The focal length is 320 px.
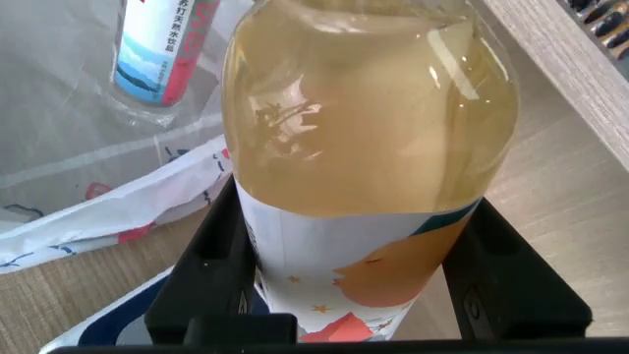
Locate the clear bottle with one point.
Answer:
(157, 49)

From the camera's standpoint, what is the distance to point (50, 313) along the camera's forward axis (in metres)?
0.201

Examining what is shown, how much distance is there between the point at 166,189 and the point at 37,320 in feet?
0.358

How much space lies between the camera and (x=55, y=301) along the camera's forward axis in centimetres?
20.4

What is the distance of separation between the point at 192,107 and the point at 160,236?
14.4cm

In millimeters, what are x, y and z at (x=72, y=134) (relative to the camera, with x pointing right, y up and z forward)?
(-204, 35, 268)

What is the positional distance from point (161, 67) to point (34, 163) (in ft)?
0.417

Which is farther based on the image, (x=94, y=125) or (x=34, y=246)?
(x=94, y=125)

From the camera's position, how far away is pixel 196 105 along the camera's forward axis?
1.103 feet

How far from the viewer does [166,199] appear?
223 millimetres

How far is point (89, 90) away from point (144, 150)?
0.228 ft

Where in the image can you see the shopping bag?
(88, 187)

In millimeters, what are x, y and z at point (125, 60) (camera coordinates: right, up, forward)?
(-139, 86, 235)

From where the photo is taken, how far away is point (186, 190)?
23.2 cm

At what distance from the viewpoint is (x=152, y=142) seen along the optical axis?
0.302 metres

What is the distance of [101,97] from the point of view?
0.287m

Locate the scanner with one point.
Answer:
[138, 320]

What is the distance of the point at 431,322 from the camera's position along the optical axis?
0.360 m
